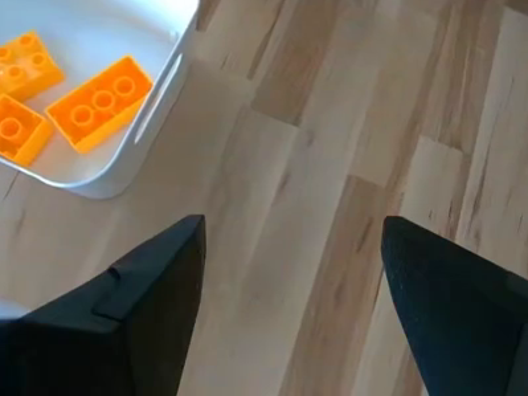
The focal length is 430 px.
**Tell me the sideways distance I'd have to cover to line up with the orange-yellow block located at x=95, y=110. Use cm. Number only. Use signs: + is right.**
-11.6

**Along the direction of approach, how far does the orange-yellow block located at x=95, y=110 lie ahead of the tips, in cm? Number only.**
16.9

